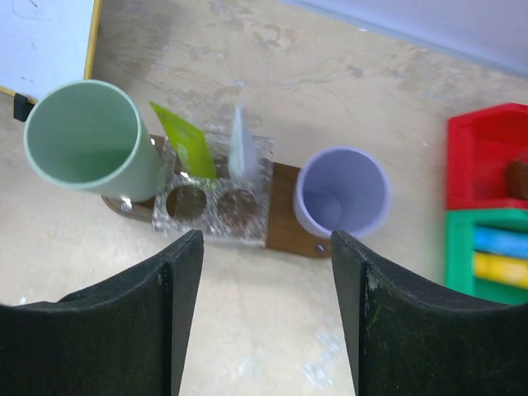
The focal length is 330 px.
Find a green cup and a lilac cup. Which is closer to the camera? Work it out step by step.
Green cup: pixel (83, 136), depth ≈ 30.0 cm
Lilac cup: pixel (340, 192), depth ≈ 36.0 cm
Compare the depths: 30.0 < 36.0
Answer: green cup
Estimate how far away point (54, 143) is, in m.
0.266
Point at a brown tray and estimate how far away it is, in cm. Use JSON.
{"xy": [285, 216], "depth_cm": 37.1}
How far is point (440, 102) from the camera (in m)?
0.442
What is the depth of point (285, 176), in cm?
37.9
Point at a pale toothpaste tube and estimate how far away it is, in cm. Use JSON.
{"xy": [240, 148], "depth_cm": 22.7}
